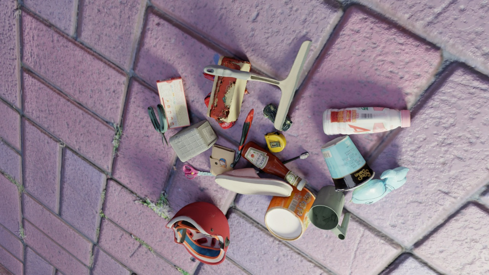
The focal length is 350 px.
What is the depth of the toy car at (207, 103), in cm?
104.0
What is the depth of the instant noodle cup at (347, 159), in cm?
90.7
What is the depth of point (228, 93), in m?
0.900
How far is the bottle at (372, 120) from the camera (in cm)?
85.2
